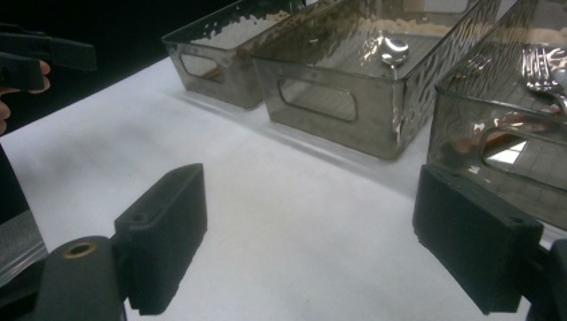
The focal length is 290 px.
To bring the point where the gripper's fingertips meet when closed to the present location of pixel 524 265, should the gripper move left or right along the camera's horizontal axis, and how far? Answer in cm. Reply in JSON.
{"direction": "right", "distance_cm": 4.5}

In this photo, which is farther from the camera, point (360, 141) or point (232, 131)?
point (232, 131)

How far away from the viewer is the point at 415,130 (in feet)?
0.83

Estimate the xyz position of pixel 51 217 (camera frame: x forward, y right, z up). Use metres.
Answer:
(0.281, -0.226, -0.055)

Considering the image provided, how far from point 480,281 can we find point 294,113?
0.23 metres

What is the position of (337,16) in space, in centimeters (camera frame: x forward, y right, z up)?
(36.8, 6.9, 18.3)

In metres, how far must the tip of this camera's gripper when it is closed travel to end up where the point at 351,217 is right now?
0.12

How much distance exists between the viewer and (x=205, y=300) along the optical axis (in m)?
0.19

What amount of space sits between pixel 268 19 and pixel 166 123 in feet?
0.91

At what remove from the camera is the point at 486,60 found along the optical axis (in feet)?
0.78

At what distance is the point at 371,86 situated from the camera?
207 mm

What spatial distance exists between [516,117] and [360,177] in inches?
4.43

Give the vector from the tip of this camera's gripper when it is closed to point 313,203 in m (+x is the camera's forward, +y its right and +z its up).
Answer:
(0.118, 0.015, -0.028)

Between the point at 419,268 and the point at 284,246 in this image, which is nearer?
the point at 419,268

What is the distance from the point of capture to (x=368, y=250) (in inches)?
7.60

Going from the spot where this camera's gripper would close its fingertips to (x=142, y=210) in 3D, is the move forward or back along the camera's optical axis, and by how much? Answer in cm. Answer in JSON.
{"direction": "back", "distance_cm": 4.4}

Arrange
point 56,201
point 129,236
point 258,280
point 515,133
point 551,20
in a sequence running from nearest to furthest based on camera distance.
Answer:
point 129,236 < point 515,133 < point 258,280 < point 56,201 < point 551,20

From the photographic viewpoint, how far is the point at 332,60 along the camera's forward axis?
1.264ft

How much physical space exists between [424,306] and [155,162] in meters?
0.28

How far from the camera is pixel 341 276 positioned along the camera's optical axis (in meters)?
0.18

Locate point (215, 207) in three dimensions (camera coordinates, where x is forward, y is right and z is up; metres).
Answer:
(0.248, -0.057, -0.041)

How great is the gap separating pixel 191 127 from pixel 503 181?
30.6 cm

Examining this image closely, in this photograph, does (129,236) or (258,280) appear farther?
(258,280)

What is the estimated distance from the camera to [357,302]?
0.560 feet

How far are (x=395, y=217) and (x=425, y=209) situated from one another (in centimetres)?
12.4

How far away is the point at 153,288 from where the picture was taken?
6.7 centimetres

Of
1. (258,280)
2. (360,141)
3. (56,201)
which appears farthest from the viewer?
(56,201)
